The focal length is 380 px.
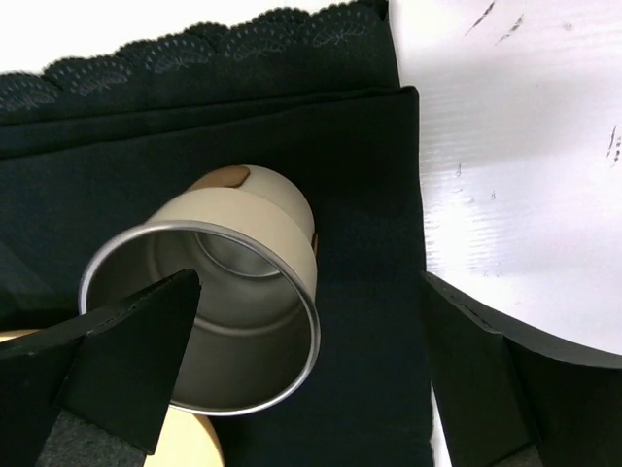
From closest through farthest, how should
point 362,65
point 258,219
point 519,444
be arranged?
point 519,444, point 258,219, point 362,65

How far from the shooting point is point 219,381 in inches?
5.87

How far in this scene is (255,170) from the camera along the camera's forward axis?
0.573 ft

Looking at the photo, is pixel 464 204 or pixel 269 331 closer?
pixel 269 331

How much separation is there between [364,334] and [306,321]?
85 mm

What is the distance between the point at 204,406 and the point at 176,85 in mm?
134

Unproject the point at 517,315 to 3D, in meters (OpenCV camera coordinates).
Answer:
(0.115, 0.049, 0.220)

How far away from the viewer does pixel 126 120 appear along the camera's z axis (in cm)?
17.5

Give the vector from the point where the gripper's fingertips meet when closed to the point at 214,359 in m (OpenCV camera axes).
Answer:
(-0.038, 0.034, 0.009)

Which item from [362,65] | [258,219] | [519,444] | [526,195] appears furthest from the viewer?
[526,195]

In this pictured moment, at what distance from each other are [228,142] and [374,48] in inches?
2.99

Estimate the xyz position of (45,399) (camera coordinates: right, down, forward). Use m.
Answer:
(-0.050, 0.031, 0.069)

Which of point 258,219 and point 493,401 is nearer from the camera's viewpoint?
point 493,401

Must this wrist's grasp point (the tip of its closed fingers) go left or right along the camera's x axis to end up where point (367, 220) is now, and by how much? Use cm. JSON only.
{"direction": "right", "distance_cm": 3.0}

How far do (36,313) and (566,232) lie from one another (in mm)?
303

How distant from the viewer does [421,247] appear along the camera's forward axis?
0.199m

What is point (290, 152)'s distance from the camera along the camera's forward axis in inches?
7.01

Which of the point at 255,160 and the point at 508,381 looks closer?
the point at 508,381

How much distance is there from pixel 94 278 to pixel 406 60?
147 mm

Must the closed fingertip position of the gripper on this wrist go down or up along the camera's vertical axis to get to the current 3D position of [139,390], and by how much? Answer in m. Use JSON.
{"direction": "down", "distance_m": 0.025}

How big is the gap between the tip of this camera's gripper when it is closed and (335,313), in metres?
0.075

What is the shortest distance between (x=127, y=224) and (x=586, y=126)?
0.229 meters

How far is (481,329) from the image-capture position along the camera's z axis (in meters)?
0.088

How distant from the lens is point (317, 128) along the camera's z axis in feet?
0.566

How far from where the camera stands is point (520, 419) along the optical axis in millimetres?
71

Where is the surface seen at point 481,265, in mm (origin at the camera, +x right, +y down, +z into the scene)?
(88, 19, 207)

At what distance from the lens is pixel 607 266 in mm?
204
